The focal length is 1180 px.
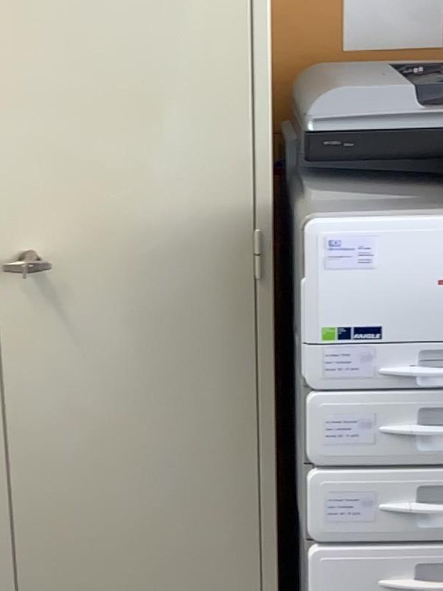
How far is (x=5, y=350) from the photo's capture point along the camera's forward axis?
213cm

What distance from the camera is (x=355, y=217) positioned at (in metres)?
1.92

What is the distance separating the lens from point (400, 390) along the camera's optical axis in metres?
2.04

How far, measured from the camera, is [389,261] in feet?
6.43

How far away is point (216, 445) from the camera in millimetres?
2199

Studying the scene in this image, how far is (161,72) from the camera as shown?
6.52 feet

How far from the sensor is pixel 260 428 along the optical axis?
2476 mm

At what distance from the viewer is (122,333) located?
2.14m

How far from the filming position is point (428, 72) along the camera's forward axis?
88.3 inches

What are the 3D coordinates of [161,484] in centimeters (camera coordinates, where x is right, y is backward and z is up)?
(-11, -223, -35)
